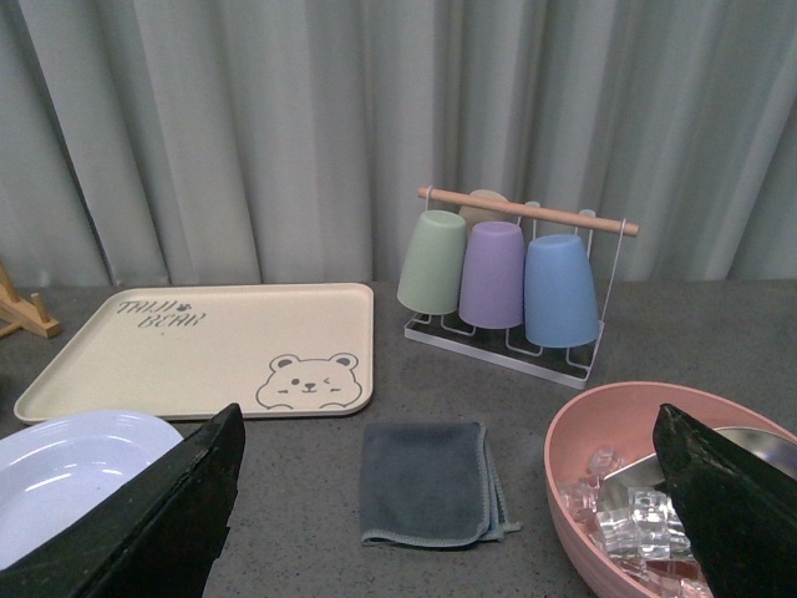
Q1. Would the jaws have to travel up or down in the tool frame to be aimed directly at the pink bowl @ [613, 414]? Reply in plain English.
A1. In the gripper's frame, pointing straight at the pink bowl @ [613, 414] requires the gripper to move down.

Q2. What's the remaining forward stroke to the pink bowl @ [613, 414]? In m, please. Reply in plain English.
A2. Only counting the approach direction, the pink bowl @ [613, 414] is forward of the fingertip plane by 0.242 meters.

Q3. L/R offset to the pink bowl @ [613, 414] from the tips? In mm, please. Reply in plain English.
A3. The left-right offset of the pink bowl @ [613, 414] with respect to the end effector is 173 millimeters to the right.

